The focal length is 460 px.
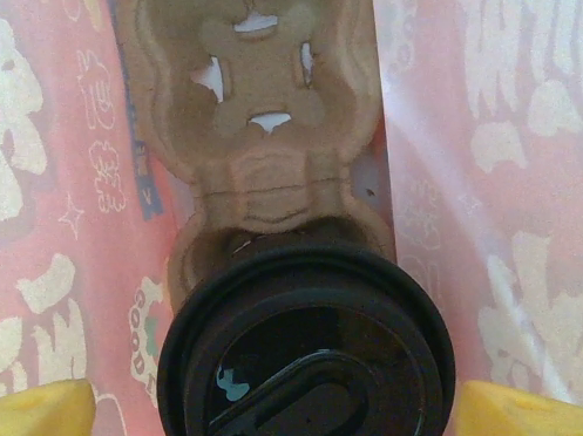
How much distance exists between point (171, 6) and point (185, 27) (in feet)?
0.04

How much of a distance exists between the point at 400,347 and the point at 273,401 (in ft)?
0.12

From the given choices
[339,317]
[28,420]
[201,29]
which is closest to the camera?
[28,420]

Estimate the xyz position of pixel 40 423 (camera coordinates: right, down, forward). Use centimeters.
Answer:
(-4.0, 3.3, 7.1)

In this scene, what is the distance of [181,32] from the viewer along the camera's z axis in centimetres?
19.9

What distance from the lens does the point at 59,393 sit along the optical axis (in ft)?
0.26

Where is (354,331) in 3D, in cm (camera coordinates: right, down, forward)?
(1.7, 3.0, 12.1)

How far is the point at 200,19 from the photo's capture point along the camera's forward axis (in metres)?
0.20

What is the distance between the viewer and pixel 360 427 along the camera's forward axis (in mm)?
123

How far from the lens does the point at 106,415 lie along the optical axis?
0.465 ft

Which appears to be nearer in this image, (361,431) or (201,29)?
(361,431)

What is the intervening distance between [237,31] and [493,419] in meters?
0.19

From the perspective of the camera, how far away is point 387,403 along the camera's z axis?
0.12 m

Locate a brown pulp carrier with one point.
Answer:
(246, 81)

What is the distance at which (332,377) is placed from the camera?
4.78 inches

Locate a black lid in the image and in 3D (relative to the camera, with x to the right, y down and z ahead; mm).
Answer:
(307, 387), at (4, 45, 121)

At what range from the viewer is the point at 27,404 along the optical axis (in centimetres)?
7.7

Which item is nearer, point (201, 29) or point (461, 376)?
point (461, 376)
